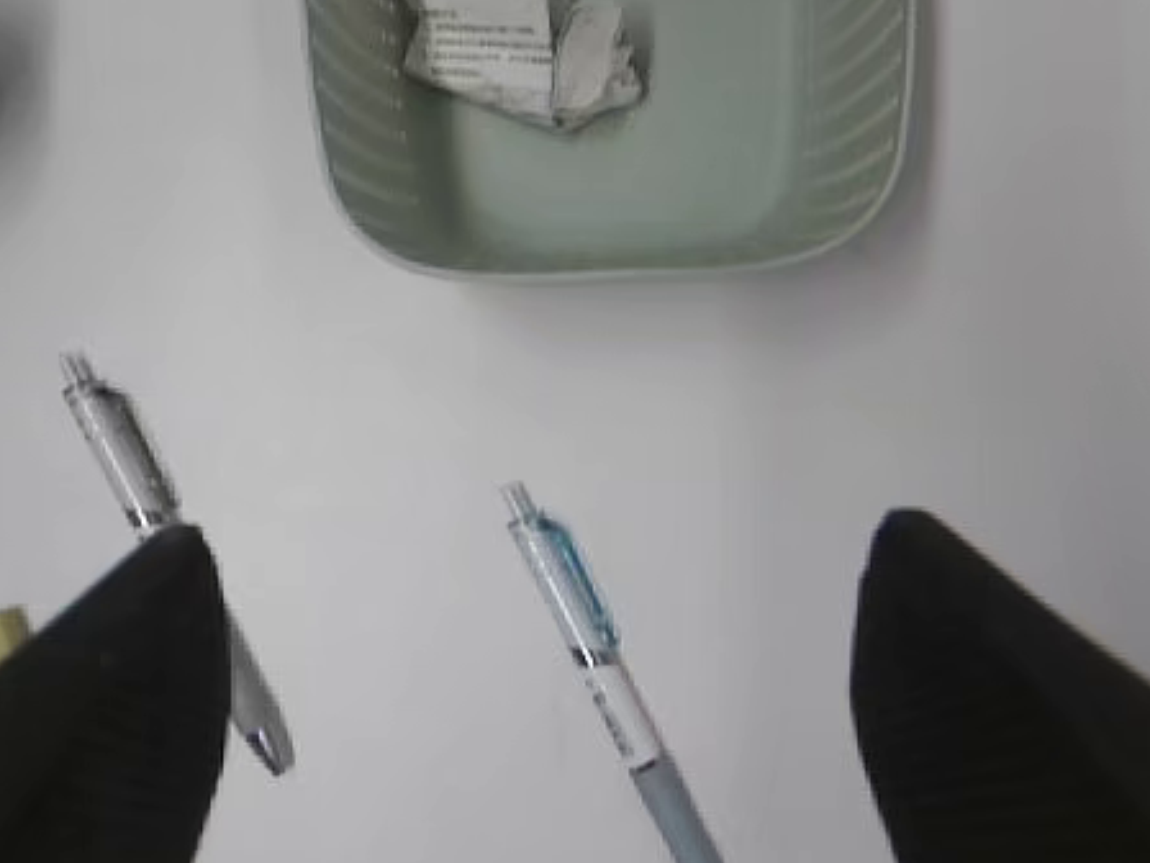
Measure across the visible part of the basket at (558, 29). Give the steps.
Physical size ≈ 16.0 cm
Opposite edges: (309, 29), (912, 29)
Apparent size = 912 - 309 = 603 px
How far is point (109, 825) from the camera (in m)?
0.093
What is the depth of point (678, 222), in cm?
39.4
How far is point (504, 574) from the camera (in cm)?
39.0
